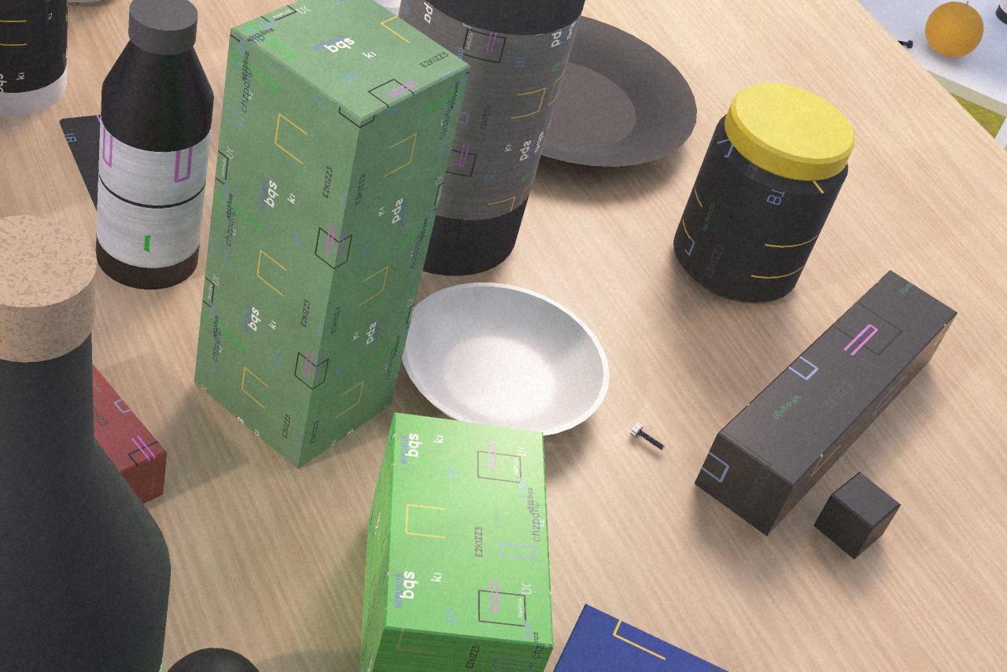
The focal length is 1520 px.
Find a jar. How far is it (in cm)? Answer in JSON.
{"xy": [764, 192], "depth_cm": 79.5}
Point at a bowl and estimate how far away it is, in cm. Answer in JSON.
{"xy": [505, 358], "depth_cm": 77.6}
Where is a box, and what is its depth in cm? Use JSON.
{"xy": [458, 551], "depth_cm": 59.2}
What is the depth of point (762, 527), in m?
0.730
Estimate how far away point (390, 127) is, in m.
0.583
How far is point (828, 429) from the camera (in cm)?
73.7
